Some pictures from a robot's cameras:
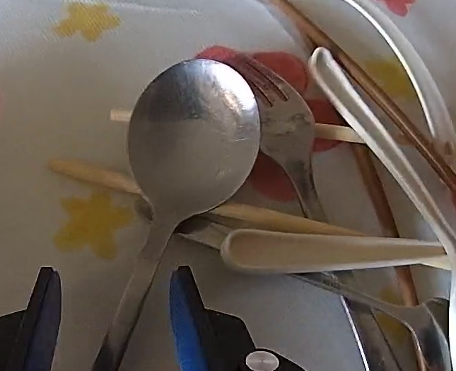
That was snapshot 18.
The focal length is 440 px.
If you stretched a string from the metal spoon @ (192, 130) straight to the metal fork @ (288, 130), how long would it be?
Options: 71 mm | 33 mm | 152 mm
33 mm
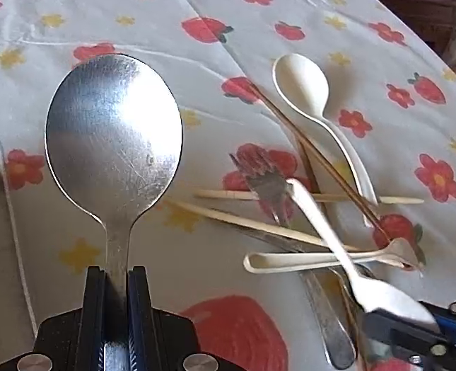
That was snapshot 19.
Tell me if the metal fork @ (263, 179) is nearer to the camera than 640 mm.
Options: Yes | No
Yes
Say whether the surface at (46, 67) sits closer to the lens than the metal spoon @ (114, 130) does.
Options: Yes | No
No
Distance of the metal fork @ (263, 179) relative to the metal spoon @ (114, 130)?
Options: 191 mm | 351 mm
191 mm
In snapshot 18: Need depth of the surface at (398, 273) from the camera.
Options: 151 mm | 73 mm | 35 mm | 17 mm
151 mm
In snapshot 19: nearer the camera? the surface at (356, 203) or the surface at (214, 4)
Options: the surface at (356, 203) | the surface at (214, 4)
the surface at (356, 203)
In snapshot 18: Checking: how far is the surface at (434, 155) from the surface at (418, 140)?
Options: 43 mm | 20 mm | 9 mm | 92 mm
9 mm
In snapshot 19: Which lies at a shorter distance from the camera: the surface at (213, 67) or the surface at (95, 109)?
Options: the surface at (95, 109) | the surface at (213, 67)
the surface at (95, 109)
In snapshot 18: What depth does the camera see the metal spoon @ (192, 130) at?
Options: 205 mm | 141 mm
141 mm
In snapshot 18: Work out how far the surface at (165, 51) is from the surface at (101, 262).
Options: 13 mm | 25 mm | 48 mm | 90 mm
90 mm
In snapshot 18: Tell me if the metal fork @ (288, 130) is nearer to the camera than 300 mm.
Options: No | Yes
Yes
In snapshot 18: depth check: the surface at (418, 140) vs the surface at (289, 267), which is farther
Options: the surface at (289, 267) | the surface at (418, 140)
the surface at (418, 140)
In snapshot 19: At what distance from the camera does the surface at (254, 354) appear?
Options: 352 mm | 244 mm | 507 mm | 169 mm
244 mm
